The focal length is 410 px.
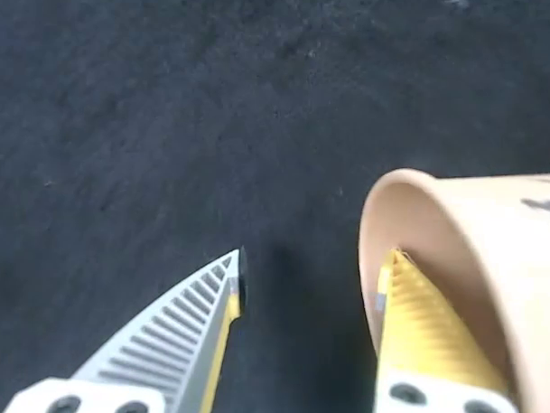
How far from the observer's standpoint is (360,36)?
0.443ft

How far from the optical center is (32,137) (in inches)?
5.72

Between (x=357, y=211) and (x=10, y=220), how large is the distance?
12.6 cm

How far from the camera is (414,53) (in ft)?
0.442

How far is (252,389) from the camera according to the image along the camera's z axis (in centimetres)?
15.0

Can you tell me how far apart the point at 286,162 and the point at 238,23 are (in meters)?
0.049

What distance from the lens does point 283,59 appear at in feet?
0.450

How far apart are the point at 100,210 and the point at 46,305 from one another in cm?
4.2

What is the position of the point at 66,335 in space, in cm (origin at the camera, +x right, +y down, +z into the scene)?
(-7.8, 4.8, 15.3)

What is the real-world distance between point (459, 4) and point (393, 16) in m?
0.021

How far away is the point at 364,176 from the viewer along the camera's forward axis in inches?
5.52

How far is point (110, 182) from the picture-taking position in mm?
145

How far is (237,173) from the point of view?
142mm

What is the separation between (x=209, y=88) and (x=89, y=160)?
0.164 feet

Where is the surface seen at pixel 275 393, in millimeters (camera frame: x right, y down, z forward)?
(0, 67, 149)

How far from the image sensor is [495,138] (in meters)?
0.136

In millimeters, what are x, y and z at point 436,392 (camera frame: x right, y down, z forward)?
(29, 33, 75)

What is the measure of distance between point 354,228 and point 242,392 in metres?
0.072
